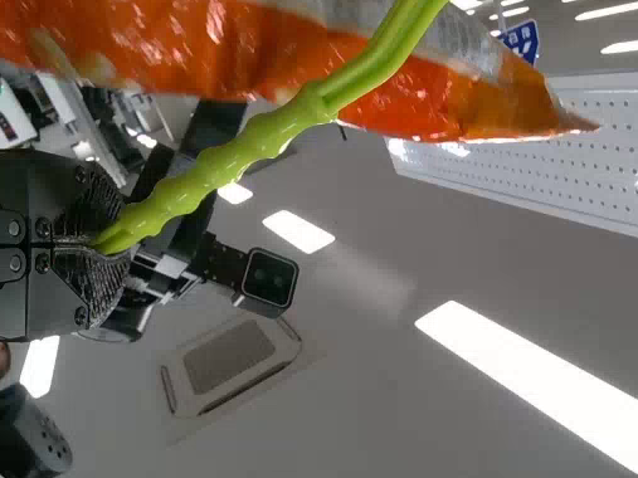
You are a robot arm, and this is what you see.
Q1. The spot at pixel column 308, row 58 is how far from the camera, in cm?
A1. 16.4 centimetres

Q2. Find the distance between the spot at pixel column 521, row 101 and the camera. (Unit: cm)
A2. 18.6 centimetres

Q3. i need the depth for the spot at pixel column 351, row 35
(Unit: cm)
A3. 16.4 centimetres

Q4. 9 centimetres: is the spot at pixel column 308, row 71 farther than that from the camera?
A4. yes

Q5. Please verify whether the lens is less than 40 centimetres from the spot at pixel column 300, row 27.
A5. yes

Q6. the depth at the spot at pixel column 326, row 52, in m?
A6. 0.164 metres

